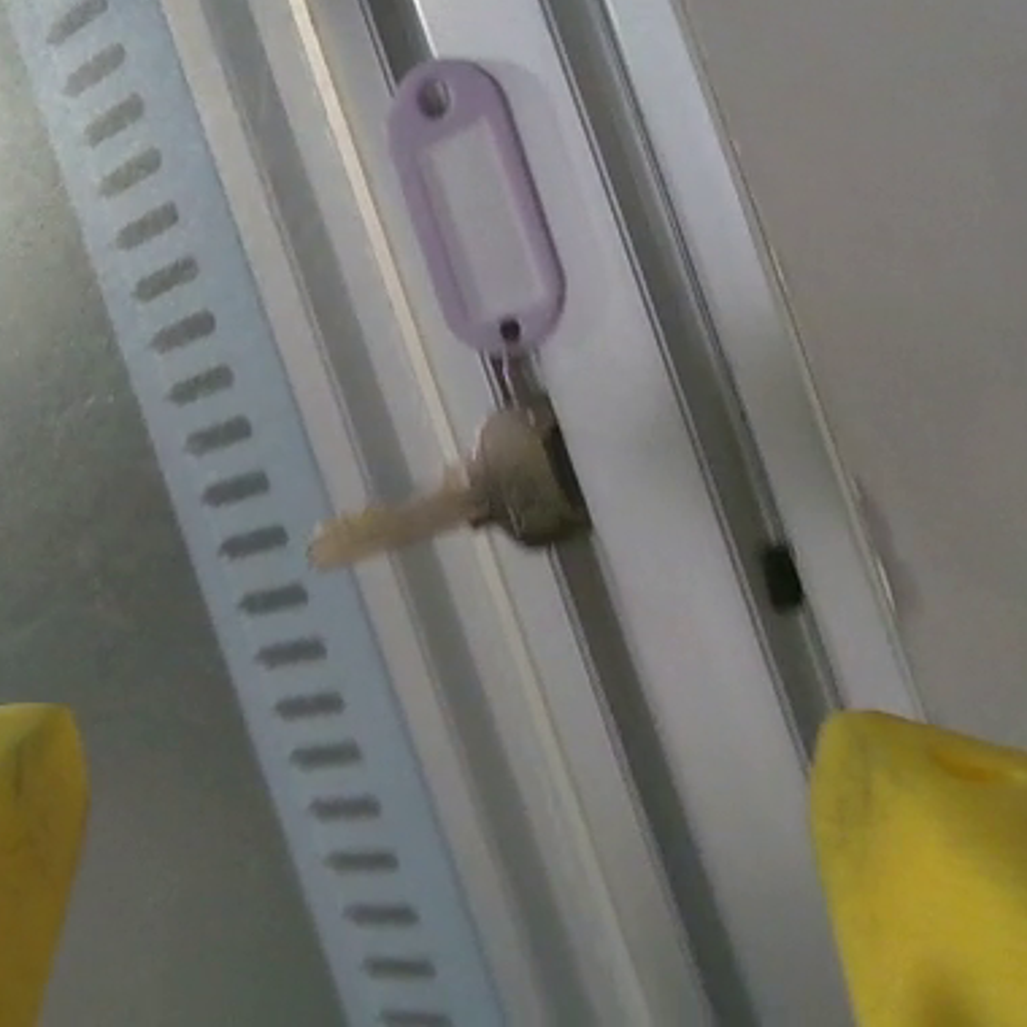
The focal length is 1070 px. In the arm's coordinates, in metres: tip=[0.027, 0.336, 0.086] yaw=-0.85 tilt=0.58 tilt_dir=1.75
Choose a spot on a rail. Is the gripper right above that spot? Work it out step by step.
Rail: at (709, 406)
Spot straight below the gripper: (695, 525)
Offset right in the picture ≈ 0.000 m
Offset up in the picture ≈ 0.018 m
Picture right, in the arm's axes = (cos(yaw), sin(yaw)) = (cos(-0.85), sin(-0.85)) = (0.660, -0.751)
Picture up, in the arm's axes = (-sin(yaw), cos(yaw)) = (0.751, 0.660)
Move = offset right · picture right + offset up · picture up = 0.000 · (0.660, -0.751) + 0.018 · (0.751, 0.660) = (0.014, 0.012) m
Target = tip + move = (0.027, 0.336) + (0.014, 0.012) = (0.041, 0.348) m
Distance to move = √(0.014² + 0.012²) = 0.018 m
Lined up (within 0.02 m)? 0.018 < 0.02, so yes
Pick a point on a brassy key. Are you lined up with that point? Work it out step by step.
Brassy key: at (479, 495)
Spot straight below the gripper: (695, 525)
Offset right in the picture ≈ -0.037 m
Offset up in the picture ≈ -0.001 m
Picture right, in the arm's axes = (cos(yaw), sin(yaw)) = (cos(-0.85), sin(-0.85)) = (0.660, -0.751)
Picture up, in the arm's axes = (-sin(yaw), cos(yaw)) = (0.751, 0.660)
Move = offset right · picture right + offset up · picture up = -0.037 · (0.660, -0.751) + (-0.001) · (0.751, 0.660) = (-0.025, 0.027) m
Target = tip + move = (0.027, 0.336) + (-0.025, 0.027) = (0.002, 0.363) m
Distance to move = √((-0.025)² + 0.027²) = 0.037 m
Lined up (within 0.02 m)? 0.037 ≥ 0.02, so no
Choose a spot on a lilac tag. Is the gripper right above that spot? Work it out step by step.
Lilac tag: at (477, 231)
Spot straight below the gripper: (695, 525)
Offset right in the picture ≈ -0.038 m
Offset up in the picture ≈ 0.043 m
Picture right, in the arm's axes = (cos(yaw), sin(yaw)) = (cos(-0.85), sin(-0.85)) = (0.660, -0.751)
Picture up, in the arm's axes = (-sin(yaw), cos(yaw)) = (0.751, 0.660)
Move = offset right · picture right + offset up · picture up = -0.038 · (0.660, -0.751) + 0.043 · (0.751, 0.660) = (0.007, 0.057) m
Target = tip + move = (0.027, 0.336) + (0.007, 0.057) = (0.034, 0.393) m
Distance to move = √(0.007² + 0.057²) = 0.057 m
Lined up (within 0.02 m)? 0.057 ≥ 0.02, so no
